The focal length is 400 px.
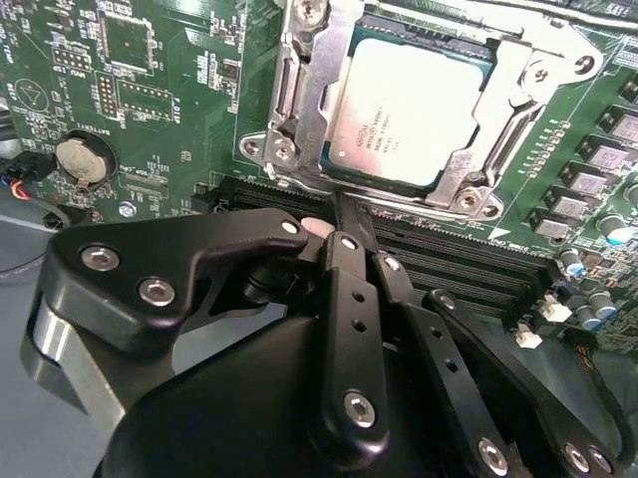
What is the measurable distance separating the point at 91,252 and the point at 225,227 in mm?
33

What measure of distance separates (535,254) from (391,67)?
0.339 feet

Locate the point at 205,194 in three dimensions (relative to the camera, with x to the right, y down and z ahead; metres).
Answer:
(-0.042, -0.016, 0.150)

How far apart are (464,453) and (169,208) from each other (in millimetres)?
151

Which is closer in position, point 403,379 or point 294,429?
point 294,429

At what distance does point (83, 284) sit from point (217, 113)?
95mm

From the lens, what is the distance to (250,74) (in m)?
0.132

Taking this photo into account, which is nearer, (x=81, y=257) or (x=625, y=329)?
(x=81, y=257)

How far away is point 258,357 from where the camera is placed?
0.073 metres

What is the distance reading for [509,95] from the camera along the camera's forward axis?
0.393ft

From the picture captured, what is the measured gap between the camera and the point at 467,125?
127mm

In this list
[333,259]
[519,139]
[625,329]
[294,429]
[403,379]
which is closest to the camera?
[294,429]

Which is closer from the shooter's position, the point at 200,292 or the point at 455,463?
the point at 455,463

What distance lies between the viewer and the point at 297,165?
0.477 ft

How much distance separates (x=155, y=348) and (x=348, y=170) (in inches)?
3.72

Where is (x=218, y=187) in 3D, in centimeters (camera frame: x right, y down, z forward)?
(-3.9, -2.0, 15.6)

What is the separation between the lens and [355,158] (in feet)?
0.454

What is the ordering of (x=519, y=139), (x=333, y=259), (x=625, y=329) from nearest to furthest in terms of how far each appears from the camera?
1. (x=333, y=259)
2. (x=519, y=139)
3. (x=625, y=329)

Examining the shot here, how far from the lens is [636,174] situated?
13.7 cm

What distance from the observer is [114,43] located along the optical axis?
0.131 metres

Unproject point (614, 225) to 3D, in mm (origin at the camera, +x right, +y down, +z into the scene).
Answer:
(110, -4, 144)

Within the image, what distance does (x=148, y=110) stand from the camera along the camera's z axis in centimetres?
14.6

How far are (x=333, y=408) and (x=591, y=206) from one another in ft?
0.451
